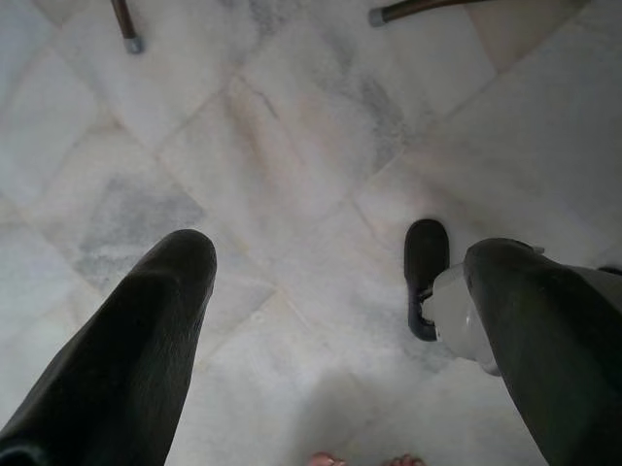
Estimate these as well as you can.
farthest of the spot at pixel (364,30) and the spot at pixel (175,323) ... The spot at pixel (364,30)
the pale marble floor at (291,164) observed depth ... 63.4 cm
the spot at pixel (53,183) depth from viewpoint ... 67.5 cm
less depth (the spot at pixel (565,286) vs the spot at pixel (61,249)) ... The spot at pixel (565,286)
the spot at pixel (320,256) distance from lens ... 64.0 cm
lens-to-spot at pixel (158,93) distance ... 64.4 cm
